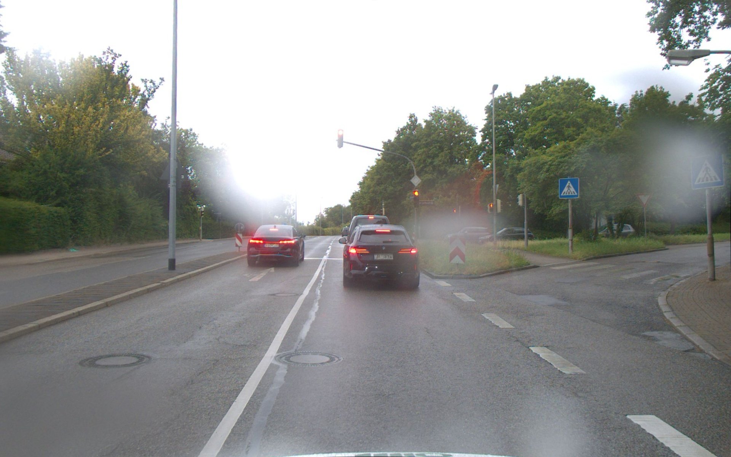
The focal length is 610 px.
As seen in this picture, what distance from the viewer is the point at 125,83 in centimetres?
3702

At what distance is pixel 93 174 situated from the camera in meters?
33.7

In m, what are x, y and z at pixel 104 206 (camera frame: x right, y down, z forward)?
(-16.35, -1.05, 37.59)

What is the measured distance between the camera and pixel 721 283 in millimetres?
15046

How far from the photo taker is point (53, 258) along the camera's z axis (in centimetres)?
2682

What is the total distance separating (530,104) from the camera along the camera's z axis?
61181mm

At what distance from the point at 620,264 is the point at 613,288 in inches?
338

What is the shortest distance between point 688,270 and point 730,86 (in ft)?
22.7

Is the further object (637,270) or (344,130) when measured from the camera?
(344,130)

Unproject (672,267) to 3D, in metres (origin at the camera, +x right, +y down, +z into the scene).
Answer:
(10.36, 1.40, 21.16)

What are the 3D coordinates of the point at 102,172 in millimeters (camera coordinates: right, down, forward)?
(-15708, -2901, 35957)

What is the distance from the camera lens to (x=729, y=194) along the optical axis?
1766 cm

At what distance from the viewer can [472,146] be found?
234 ft

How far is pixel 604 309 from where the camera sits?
38.0 feet

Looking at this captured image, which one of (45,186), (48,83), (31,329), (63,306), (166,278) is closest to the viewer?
(31,329)

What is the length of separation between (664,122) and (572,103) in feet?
31.9

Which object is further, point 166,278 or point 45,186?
point 45,186

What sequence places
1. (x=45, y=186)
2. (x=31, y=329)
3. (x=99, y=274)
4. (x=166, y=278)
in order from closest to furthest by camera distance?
(x=31, y=329), (x=166, y=278), (x=99, y=274), (x=45, y=186)

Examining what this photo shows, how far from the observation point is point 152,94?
3900 centimetres

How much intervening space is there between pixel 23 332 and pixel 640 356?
805cm

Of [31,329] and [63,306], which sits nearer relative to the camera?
[31,329]

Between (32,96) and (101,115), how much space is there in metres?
3.52

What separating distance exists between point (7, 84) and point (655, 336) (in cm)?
3593
